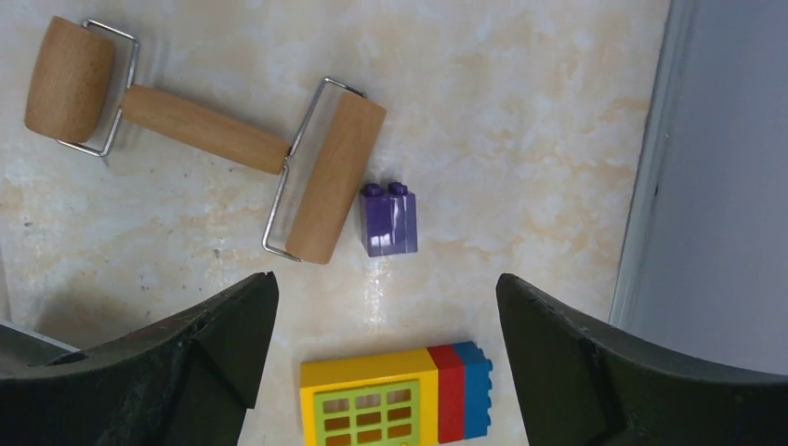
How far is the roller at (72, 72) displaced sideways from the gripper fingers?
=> 16.2 cm left
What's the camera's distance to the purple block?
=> 25.9 cm
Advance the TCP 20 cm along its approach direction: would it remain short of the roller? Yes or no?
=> No
